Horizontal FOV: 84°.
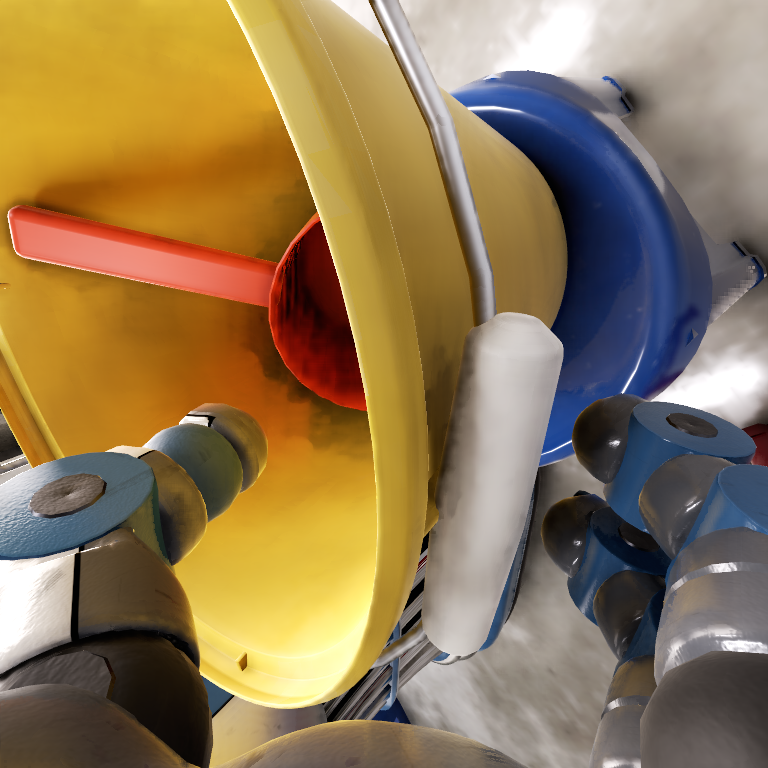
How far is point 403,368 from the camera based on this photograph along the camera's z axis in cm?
6.8

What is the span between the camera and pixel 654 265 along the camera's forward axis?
0.258 m

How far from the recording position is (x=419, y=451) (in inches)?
2.97

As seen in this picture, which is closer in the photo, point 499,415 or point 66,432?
point 499,415

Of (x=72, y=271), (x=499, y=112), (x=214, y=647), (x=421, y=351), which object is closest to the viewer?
(x=421, y=351)

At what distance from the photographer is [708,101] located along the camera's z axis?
0.518 m

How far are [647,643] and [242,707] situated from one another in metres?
0.488

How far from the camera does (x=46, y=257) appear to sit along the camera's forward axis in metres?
0.218

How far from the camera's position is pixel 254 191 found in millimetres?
301

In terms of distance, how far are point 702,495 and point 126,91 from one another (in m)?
0.273

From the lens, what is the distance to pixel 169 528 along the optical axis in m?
0.080

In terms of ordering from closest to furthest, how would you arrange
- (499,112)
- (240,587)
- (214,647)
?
(214,647), (240,587), (499,112)

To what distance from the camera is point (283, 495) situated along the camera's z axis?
0.890 feet

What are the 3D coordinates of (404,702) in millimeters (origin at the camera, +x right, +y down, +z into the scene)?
(67, 1042, 1379)

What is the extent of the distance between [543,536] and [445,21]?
0.817m

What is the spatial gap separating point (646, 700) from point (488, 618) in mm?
38

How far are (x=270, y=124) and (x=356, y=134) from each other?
9.43 inches

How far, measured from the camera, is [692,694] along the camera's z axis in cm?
4.2

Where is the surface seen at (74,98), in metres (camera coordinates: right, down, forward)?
(-0.144, -0.132, 0.195)

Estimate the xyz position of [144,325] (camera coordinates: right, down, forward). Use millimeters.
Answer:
(-162, -39, 284)

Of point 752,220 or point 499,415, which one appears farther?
point 752,220

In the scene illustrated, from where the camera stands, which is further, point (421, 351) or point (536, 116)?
point (536, 116)

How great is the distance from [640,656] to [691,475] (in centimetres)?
3.5
